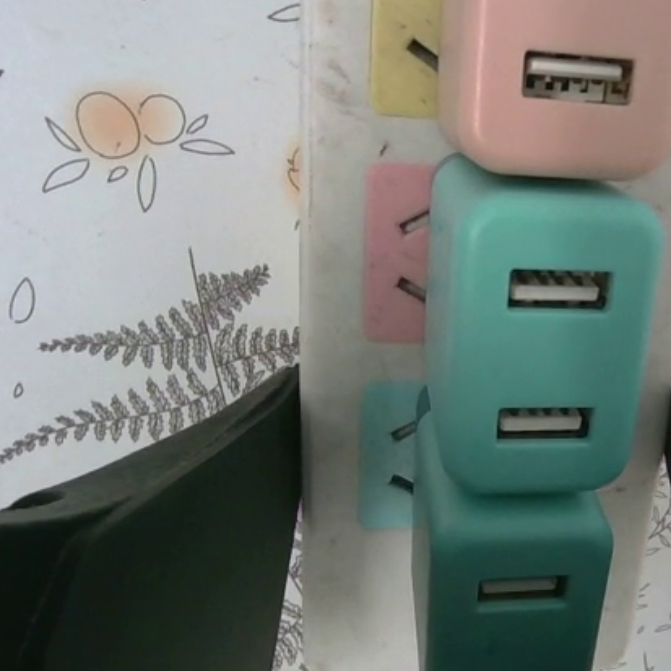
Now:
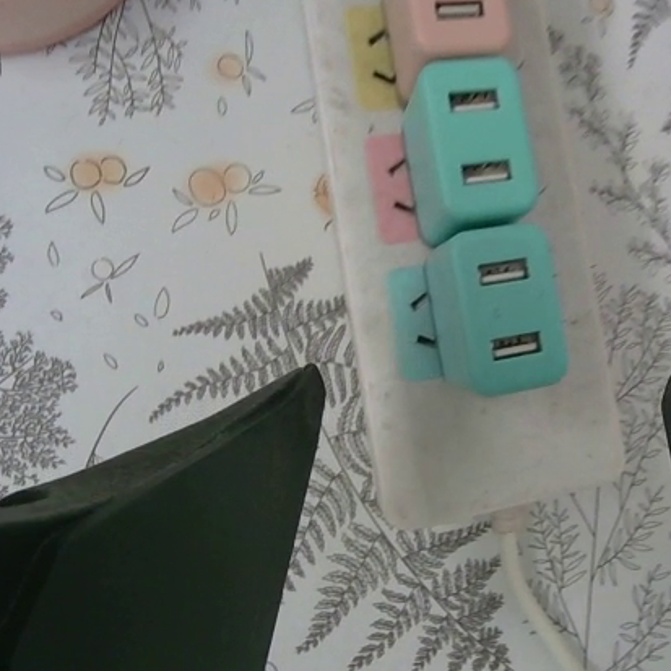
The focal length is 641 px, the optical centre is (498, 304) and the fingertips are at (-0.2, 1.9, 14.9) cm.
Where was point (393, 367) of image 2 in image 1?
[350, 508]
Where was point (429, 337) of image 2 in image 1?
[408, 479]
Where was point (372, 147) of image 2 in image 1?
[380, 181]
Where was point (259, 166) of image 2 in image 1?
[200, 106]
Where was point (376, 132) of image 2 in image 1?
[391, 156]
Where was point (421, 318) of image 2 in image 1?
[401, 454]
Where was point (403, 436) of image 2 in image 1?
[347, 592]
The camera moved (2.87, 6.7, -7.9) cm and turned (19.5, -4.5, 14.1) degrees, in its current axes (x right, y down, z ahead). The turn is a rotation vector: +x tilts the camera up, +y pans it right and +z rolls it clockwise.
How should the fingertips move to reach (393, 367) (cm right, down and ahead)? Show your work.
Match in image 1: (350, 508)
Lens distortion: small
With the camera's turn undone = (350, 508) rotated by (-19.5, 4.5, -14.1) degrees = (472, 815)
Parallax in y = 815 - 367 = 448 px
Pixels from centre = 815 - 304 = 511 px
Depth = (focal length * move down - pixels from centre * move ahead) / parallax = (641 * 6.7 - 511 * (-7.9)) / 448 = (4294.7 - (-4036.9)) / 448 = 8331.6 / 448 = 18.6 cm
Right of the camera = (x - centre x) * depth / focal length = (393 - 498) * 18.6 / 641 = -3.0 cm
Down from the camera = (y - centre y) * depth / focal length = (367 - 304) * 18.6 / 641 = 1.8 cm
Offset = (right, down, depth) - fingertips = (-3.0, 1.8, 18.6) - (-0.2, 1.9, 14.9) = (-2.8, -0.1, 3.7) cm
Would the fingertips close on that exact spot? no
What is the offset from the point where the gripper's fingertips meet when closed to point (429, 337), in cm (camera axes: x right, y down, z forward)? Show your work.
Match in image 1: (408, 479)
Lens distortion: small
With the camera's turn undone = (408, 479) rotated by (-19.5, 4.5, -14.1) degrees = (530, 759)
Parallax in y = 759 - 337 = 422 px
Pixels from centre = 759 - 304 = 455 px
Depth = (focal length * move down - pixels from centre * move ahead) / parallax = (641 * 6.7 - 455 * (-7.9)) / 422 = (4294.7 - (-3594.5)) / 422 = 7889.2 / 422 = 18.7 cm
Right of the camera = (x - centre x) * depth / focal length = (429 - 498) * 18.7 / 641 = -2.0 cm
Down from the camera = (y - centre y) * depth / focal length = (337 - 304) * 18.7 / 641 = 1.0 cm
Offset = (right, down, depth) - fingertips = (-2.0, 1.0, 18.7) - (-0.2, 1.9, 14.9) = (-1.8, -0.9, 3.8) cm
Would the fingertips close on that exact spot? no
